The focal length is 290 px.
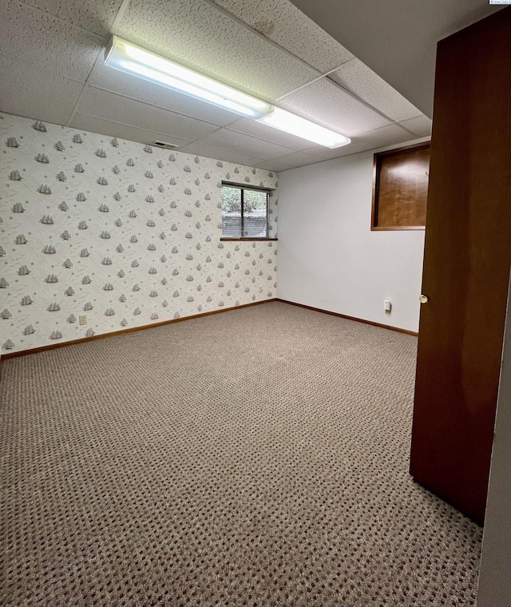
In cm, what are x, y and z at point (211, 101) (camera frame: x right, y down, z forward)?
(-35, -163, 237)

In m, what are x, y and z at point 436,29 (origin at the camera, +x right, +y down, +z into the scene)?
(0.75, -1.14, 1.22)

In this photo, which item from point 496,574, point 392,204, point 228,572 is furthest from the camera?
point 392,204

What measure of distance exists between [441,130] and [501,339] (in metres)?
0.91

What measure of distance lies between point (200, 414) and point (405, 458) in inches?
51.1

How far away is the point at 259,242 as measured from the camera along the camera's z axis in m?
5.14

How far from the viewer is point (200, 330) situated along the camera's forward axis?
155 inches

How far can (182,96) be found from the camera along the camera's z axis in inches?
92.8

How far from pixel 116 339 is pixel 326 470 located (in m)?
2.94

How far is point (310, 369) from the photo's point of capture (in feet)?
9.04

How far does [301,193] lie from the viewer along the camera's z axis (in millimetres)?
4840

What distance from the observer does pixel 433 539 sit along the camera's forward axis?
1.20m

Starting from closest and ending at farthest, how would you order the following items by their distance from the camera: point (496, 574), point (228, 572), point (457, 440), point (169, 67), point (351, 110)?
point (496, 574) → point (228, 572) → point (457, 440) → point (169, 67) → point (351, 110)

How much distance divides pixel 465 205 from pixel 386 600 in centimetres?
148

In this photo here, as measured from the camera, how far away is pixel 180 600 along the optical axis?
3.28ft

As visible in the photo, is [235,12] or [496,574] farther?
[235,12]

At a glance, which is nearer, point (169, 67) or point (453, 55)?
point (453, 55)

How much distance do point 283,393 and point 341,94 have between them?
245cm

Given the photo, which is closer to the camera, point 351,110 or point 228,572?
point 228,572

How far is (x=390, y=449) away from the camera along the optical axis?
173 centimetres

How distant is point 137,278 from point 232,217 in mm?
1914

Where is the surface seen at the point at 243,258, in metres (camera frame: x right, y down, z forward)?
(-0.21, -0.77, 4.96)

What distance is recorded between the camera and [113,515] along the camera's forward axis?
131 cm
